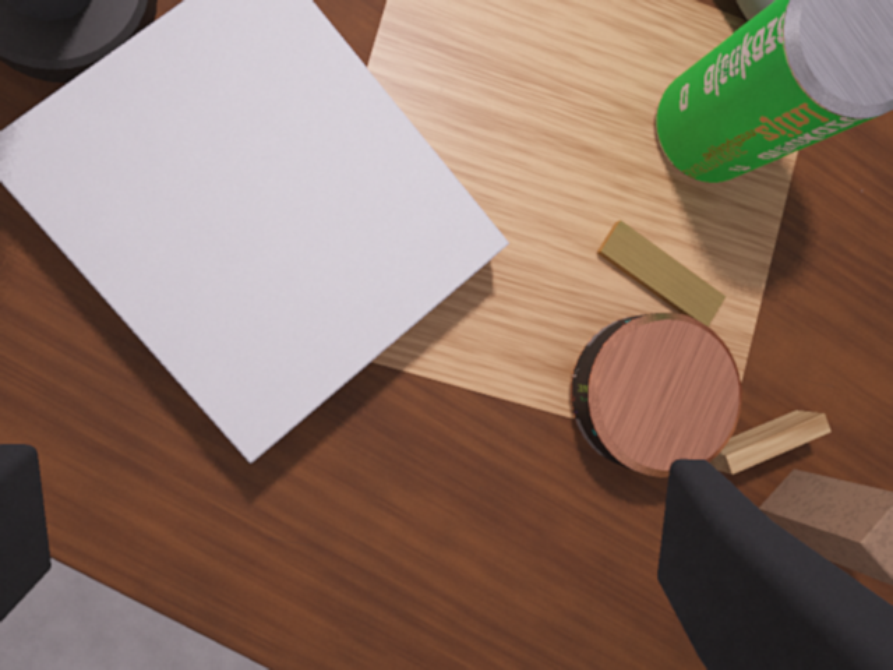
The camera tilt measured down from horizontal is 80°.
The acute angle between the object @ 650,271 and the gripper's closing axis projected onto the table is 32°.
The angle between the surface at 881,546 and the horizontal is 0°.
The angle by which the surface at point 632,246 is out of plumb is 90°.
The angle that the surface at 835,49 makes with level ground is 0°.
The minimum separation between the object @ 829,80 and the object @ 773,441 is 14 centimetres.
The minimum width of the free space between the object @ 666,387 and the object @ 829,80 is 8 centimetres.
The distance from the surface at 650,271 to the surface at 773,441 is 11 centimetres.
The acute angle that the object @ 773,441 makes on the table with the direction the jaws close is 21°.
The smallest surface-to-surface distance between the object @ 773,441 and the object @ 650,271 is 6 centimetres.
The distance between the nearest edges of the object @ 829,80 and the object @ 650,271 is 4 centimetres.
